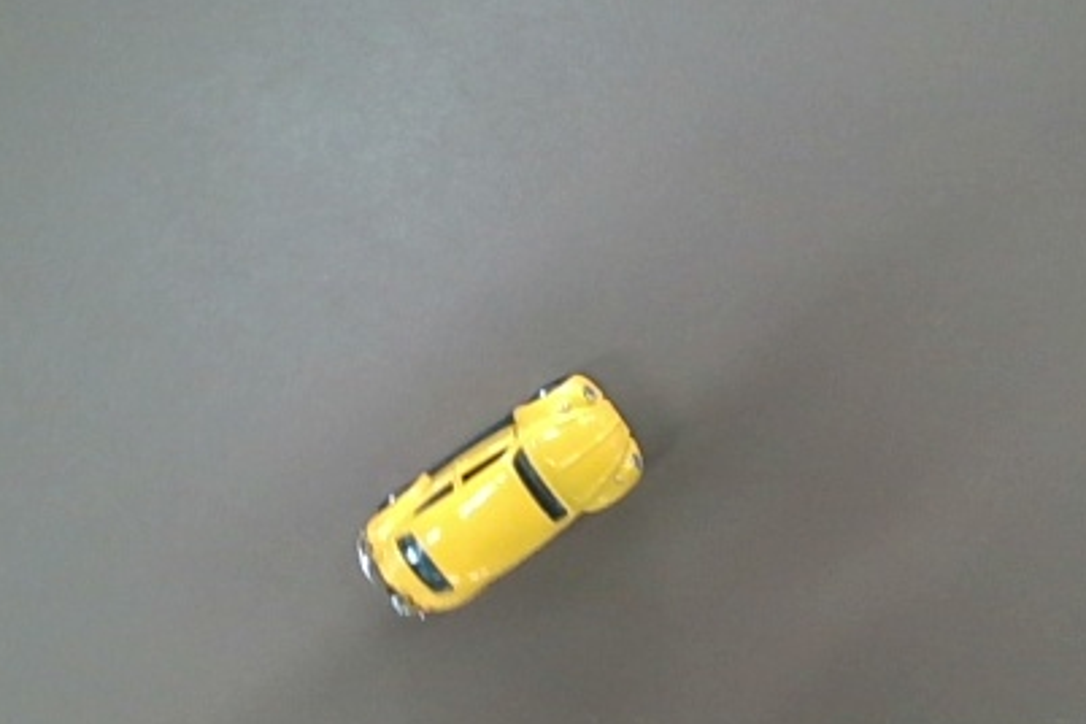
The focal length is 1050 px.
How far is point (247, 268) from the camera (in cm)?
37.6
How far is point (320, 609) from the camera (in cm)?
40.5
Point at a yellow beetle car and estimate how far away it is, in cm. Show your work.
Location: (506, 495)
Endpoints: (379, 585), (623, 415)
Size in pixels = √((623 - 379)² + (585 - 415)²) = 297 px
Physical size ≈ 11.1 cm
Distance from the camera = focal length × physical size / size in pixels = 1050 × 11.1 / 297 = 39.2 cm
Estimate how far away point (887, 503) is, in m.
0.42
